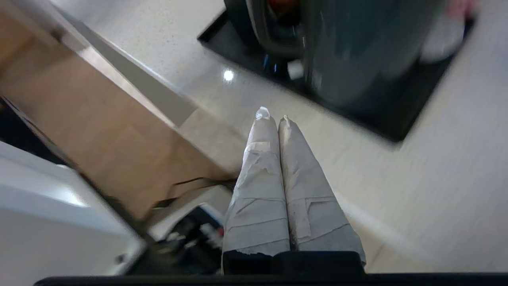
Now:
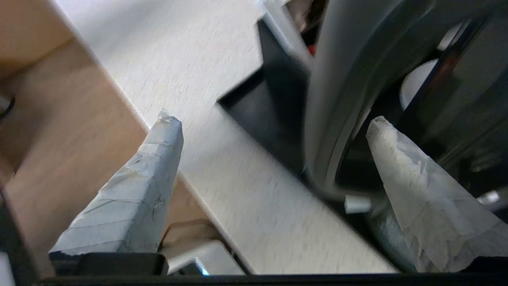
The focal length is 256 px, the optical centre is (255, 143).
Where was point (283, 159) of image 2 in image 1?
[250, 65]
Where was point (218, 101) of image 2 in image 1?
[198, 39]
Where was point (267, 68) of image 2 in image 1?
[229, 10]
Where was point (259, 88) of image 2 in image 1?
[226, 25]
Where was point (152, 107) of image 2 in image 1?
[149, 55]
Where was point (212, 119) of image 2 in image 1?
[196, 53]
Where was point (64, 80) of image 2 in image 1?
[37, 81]
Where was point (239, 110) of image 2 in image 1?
[215, 42]
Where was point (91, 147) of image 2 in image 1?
[83, 138]
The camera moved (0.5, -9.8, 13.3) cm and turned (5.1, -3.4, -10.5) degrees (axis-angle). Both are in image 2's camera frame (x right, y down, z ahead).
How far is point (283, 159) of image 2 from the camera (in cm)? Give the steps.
Same point in image 1: (250, 65)
Lens distortion: small
Corrected for the turn = (250, 65) rotated by (-5.1, 3.4, 10.5) degrees = (277, 91)
Parallax in y = 91 - 159 = -68 px
Pixels from centre = 91 - 143 = -52 px
Depth = (focal length * move down - pixels from centre * move ahead) / parallax = (256 * (-9.8) - (-52) * 13.3) / (-68) = (-2508.8 - (-691.6)) / (-68) = -1817.2 / (-68) = 26.7 cm
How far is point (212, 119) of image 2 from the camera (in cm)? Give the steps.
Same point in image 1: (196, 53)
Lens distortion: small
Corrected for the turn = (196, 53) rotated by (-5.1, 3.4, 10.5) degrees = (228, 71)
Parallax in y = 71 - 119 = -48 px
Pixels from centre = 71 - 143 = -72 px
Depth = (focal length * move down - pixels from centre * move ahead) / parallax = (256 * (-9.8) - (-72) * 13.3) / (-48) = (-2508.8 - (-957.6)) / (-48) = -1551.2 / (-48) = 32.3 cm
